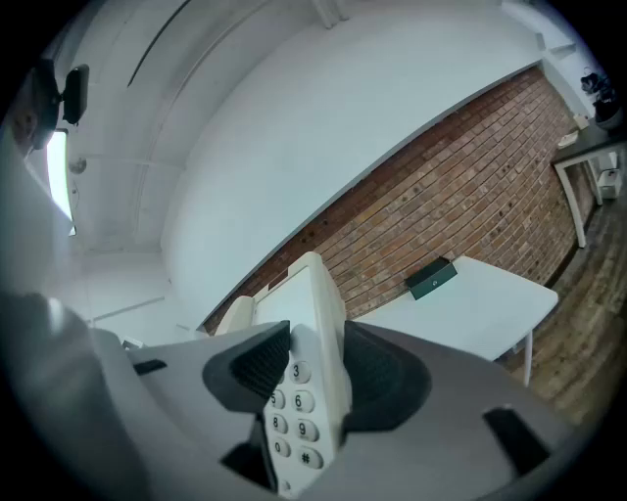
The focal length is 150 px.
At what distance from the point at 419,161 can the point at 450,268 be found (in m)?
0.602

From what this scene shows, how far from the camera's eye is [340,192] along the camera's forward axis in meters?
0.755

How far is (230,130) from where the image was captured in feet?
3.285

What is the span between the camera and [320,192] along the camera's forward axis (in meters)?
0.768

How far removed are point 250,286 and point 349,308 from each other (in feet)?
2.933

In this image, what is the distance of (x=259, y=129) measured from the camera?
2.893ft

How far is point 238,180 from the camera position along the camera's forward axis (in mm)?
994

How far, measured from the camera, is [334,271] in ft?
3.105

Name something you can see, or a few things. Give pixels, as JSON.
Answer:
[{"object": "tabletop", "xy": [480, 308]}]

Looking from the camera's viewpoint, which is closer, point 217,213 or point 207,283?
point 217,213

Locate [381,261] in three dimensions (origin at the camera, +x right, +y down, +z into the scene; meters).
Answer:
(0.386, 0.062, 0.825)

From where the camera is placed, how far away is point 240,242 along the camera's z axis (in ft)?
3.438

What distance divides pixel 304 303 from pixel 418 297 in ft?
2.501

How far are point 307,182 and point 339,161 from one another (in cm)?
20.9

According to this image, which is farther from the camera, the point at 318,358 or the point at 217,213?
the point at 217,213

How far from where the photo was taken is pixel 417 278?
68.0 cm

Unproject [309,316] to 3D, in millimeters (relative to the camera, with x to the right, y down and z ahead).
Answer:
(-5, 48, 103)

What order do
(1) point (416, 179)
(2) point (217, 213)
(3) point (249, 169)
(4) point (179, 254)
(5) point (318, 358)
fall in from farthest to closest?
(4) point (179, 254)
(2) point (217, 213)
(3) point (249, 169)
(1) point (416, 179)
(5) point (318, 358)
